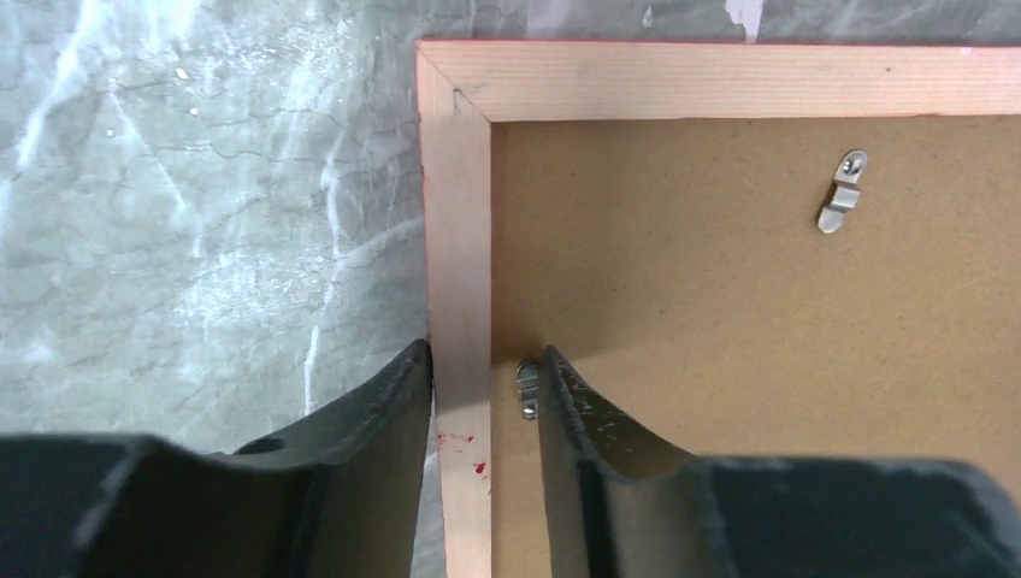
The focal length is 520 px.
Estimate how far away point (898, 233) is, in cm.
15.3
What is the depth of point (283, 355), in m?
0.149
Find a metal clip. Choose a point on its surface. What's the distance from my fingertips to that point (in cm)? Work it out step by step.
Where the fingertips would meet: pixel (487, 353), depth ≈ 14.9 cm
Metal clip: pixel (842, 204), depth ≈ 14.4 cm
Ahead = object depth - fingertip depth = 14.4 - 14.9 = -0.5 cm
Right of the fingertips ≈ 9.9 cm
Down from the fingertips ≈ -4.2 cm
Straight-line distance = sqrt(ahead^2 + right^2 + down^2) = sqrt((-0.5)^2 + 9.9^2 + (-4.2)^2) = 10.8 cm
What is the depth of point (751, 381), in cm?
17.2
